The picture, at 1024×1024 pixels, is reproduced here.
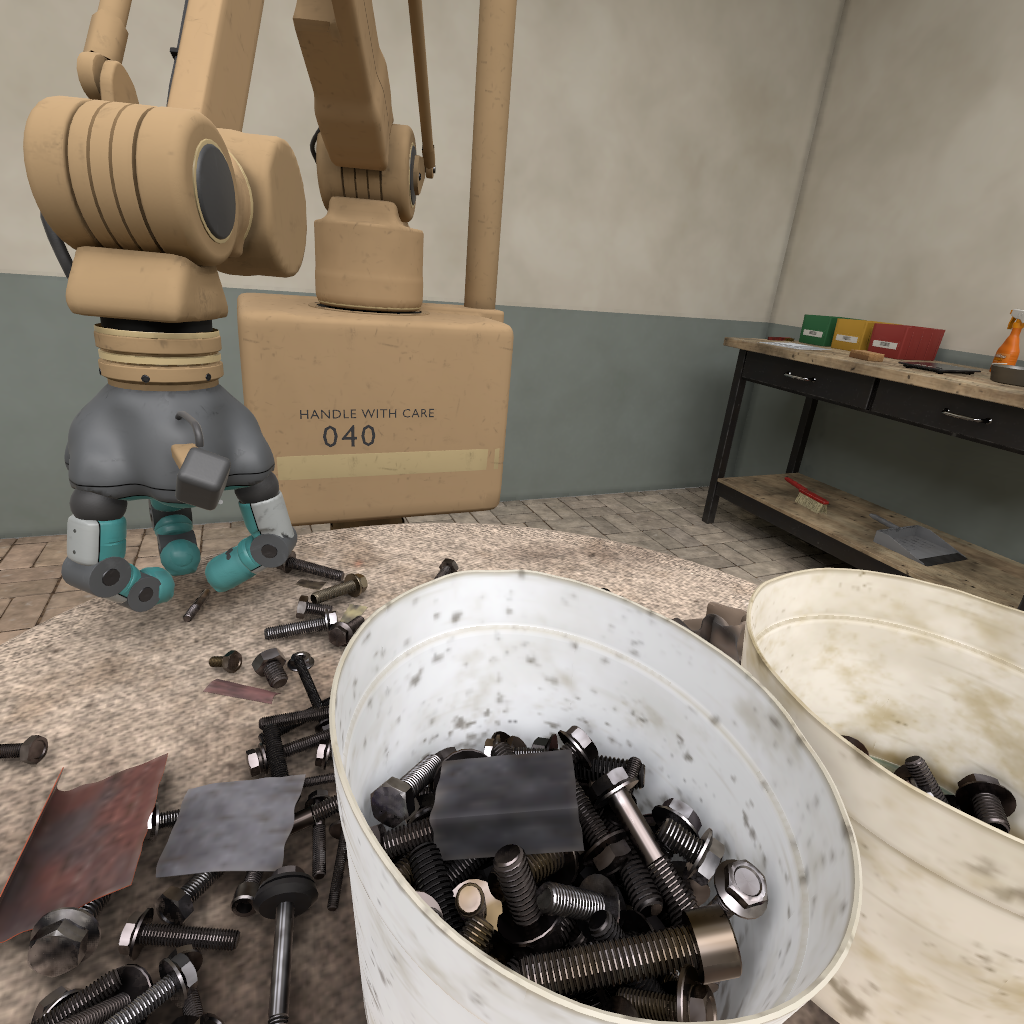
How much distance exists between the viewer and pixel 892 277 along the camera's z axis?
2666 millimetres

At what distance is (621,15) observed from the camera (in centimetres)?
242.1

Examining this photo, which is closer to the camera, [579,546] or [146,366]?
[146,366]

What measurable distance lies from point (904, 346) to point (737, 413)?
2.270 feet

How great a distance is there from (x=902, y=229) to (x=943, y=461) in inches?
40.51

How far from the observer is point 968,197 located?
236.8 centimetres

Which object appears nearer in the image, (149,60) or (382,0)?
(149,60)

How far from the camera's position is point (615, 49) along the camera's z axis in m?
2.46

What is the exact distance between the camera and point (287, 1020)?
0.586 ft

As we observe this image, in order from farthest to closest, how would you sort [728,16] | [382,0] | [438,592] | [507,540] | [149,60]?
[728,16]
[382,0]
[149,60]
[507,540]
[438,592]

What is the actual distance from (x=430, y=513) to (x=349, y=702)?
28.65 inches

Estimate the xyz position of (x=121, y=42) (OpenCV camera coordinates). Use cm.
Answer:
(-23.9, -28.7, 36.6)

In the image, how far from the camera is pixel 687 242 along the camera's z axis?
2925 millimetres

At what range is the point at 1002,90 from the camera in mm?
2238

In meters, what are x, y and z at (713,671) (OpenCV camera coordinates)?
(0.067, 0.053, 0.199)

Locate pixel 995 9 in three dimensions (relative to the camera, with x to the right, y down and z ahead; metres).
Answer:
(1.808, -1.879, 2.239)

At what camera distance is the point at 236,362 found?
2.35m

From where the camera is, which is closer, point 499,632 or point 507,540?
point 499,632

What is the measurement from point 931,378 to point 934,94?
143.9 cm

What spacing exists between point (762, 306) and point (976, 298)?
103.8cm

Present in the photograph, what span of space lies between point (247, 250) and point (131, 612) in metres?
0.24

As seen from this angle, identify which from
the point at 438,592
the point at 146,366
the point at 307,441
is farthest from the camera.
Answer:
the point at 307,441

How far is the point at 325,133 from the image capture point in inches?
27.57
